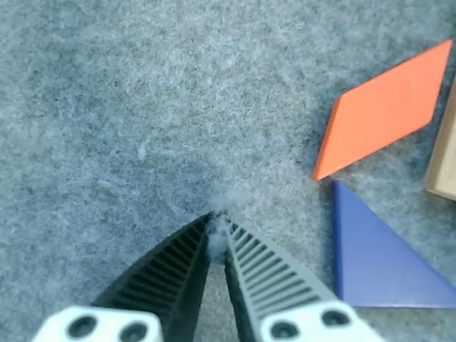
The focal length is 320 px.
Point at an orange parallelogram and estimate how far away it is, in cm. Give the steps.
Pixel: (385, 107)
Opposite edges: (368, 81), (398, 139)
Span in the image = sqrt((398 - 368)^2 + (139 - 81)^2) = 65 px
Actual span ≈ 2.4 cm
Depth = focal length * actual span / span in the image = 320 * 2.4 / 65 = 11.8 cm
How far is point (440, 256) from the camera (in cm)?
12.5
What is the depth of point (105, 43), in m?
0.141
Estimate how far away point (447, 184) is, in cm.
11.7
